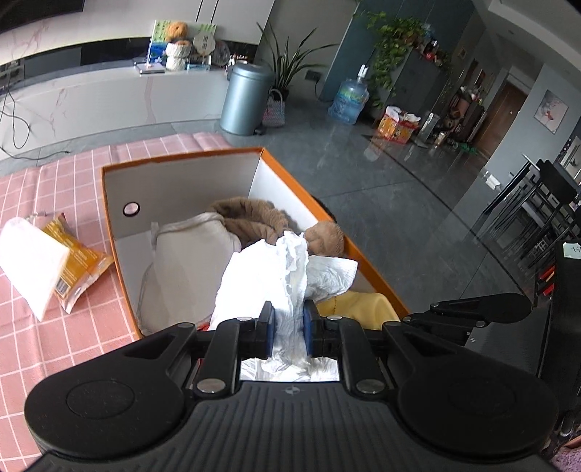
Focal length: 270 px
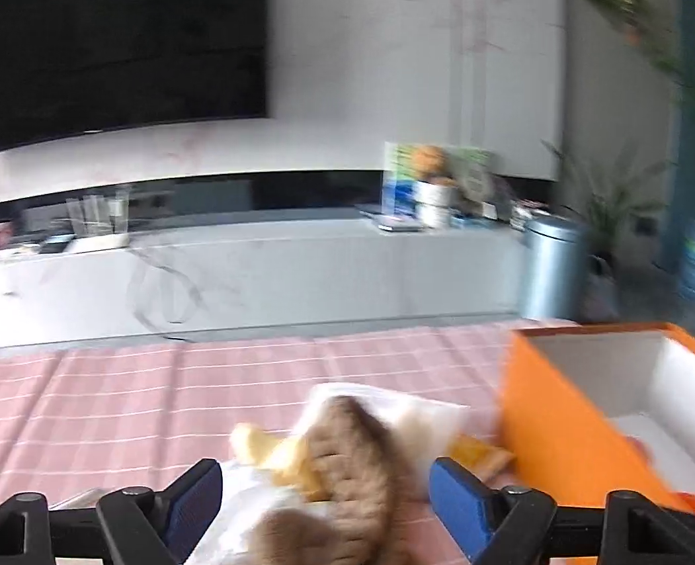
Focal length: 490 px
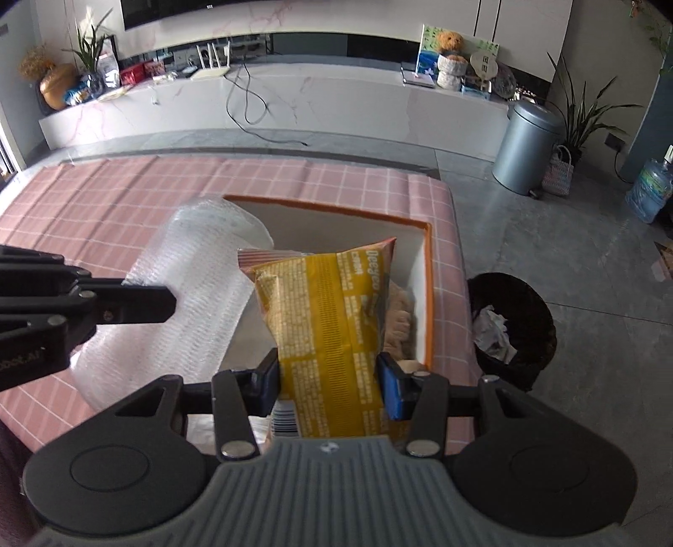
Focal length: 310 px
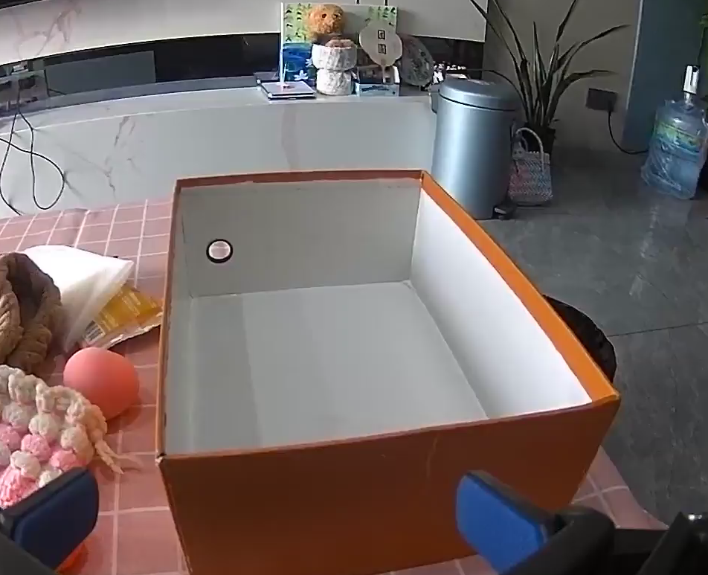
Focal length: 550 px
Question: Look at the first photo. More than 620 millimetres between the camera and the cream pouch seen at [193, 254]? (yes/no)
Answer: No

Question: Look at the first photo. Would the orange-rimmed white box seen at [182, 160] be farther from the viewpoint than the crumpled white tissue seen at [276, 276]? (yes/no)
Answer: Yes

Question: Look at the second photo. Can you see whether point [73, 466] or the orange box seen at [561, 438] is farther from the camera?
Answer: Point [73, 466]

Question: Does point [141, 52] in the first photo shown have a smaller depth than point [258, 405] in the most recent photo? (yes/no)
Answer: No

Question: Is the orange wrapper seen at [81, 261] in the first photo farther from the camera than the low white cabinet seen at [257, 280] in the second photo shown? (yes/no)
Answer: No

